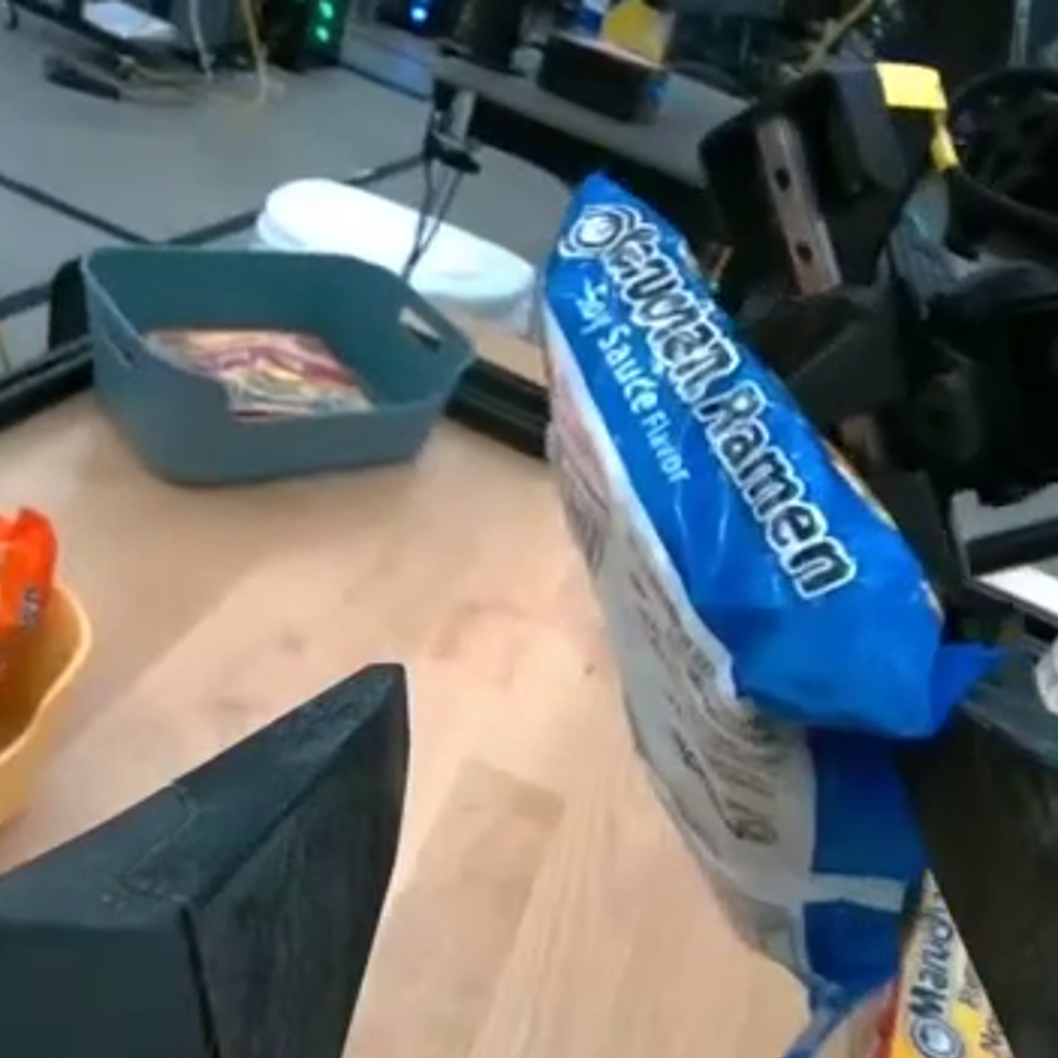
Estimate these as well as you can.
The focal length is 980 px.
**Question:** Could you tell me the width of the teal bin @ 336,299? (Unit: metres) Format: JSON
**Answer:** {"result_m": 0.210}

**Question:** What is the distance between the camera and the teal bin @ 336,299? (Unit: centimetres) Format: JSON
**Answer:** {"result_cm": 64.8}

